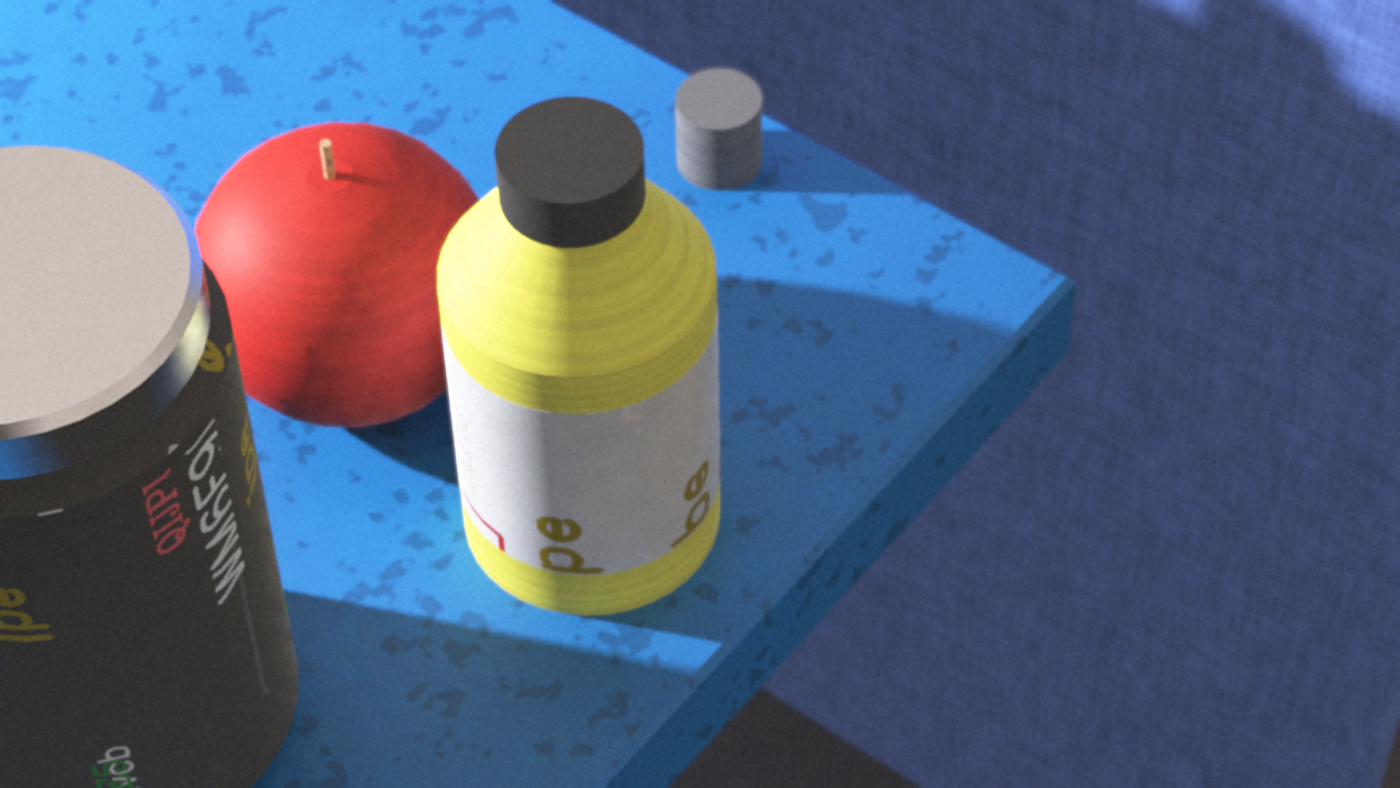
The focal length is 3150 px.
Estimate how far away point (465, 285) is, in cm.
64.5
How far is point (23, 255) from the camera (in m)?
0.58
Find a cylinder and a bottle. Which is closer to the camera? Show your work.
Cylinder: pixel (719, 129), depth ≈ 76.8 cm
Bottle: pixel (583, 367), depth ≈ 63.7 cm
Comparison: 63.7 < 76.8
Closer to the camera: bottle
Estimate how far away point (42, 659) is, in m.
0.60
